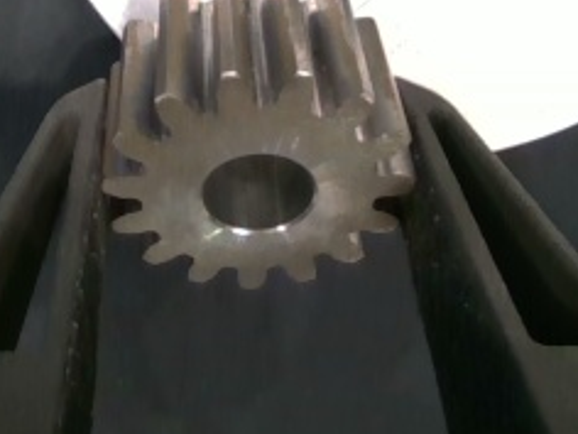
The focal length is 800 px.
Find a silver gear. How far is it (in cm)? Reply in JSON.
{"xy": [255, 158], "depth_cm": 10.8}
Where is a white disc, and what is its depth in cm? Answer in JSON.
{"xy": [540, 3], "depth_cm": 13.9}
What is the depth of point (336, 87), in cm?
9.9
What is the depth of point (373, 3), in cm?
14.0
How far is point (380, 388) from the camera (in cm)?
18.1
